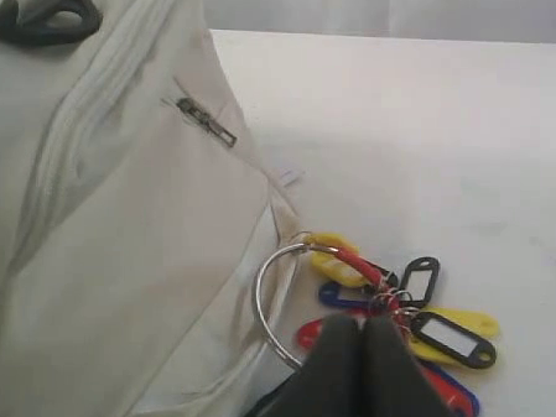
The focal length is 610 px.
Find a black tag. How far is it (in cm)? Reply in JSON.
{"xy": [473, 350], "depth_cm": 32.4}
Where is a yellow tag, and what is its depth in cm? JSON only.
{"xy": [327, 264], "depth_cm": 36.8}
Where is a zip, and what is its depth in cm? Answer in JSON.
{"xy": [98, 89], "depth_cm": 21.6}
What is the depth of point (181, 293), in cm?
29.4
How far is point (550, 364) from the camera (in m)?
0.33
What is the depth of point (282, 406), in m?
0.08
